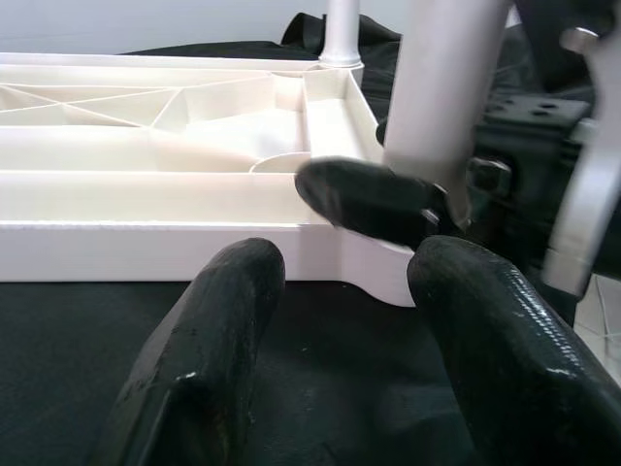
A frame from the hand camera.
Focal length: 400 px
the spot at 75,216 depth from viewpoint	168 millimeters
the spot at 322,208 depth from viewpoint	140 millimeters
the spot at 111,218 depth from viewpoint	168 millimeters
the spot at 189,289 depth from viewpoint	73 millimeters
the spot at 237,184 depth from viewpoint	155 millimeters
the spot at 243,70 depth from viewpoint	321 millimeters
